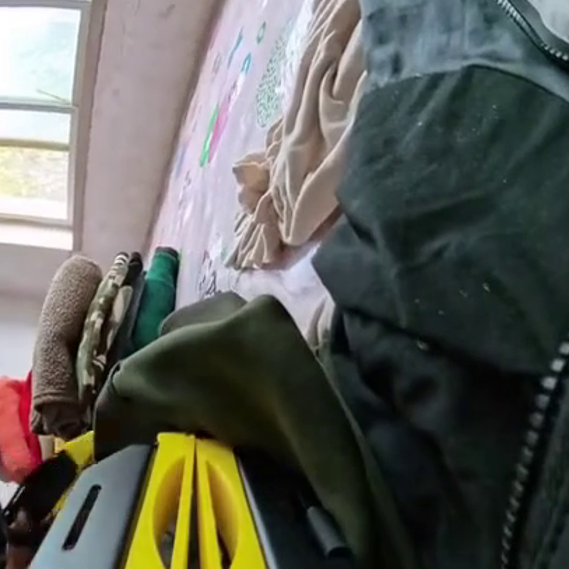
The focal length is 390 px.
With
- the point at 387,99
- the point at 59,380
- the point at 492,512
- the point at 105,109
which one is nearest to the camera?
the point at 492,512

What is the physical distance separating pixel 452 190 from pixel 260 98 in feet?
1.590

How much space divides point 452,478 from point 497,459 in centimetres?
1.8

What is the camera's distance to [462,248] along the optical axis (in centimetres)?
9.2

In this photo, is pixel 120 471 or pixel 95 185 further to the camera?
pixel 95 185

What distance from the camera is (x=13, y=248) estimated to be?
221.8 cm

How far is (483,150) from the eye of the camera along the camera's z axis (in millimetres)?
110

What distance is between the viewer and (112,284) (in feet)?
2.256

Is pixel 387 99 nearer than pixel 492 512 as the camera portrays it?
No

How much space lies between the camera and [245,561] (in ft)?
0.206

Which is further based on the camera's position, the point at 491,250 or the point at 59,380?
the point at 59,380

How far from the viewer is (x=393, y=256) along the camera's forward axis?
10.6cm

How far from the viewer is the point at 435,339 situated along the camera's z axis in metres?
0.087

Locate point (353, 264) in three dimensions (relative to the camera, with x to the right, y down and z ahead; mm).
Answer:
(21, -6, 123)

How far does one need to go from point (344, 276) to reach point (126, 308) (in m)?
0.634

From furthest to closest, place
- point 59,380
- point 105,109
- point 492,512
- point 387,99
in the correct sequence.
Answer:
point 105,109
point 59,380
point 387,99
point 492,512

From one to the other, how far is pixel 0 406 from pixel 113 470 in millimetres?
1199

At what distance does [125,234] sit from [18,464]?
67.08 inches

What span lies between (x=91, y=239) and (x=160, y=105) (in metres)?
0.989

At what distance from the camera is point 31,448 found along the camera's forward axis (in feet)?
2.992

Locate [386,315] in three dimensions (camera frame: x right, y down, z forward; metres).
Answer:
(0.026, 0.007, 0.101)

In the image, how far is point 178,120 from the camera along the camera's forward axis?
6.141ft

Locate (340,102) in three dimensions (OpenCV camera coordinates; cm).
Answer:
(3.6, -10.8, 23.1)
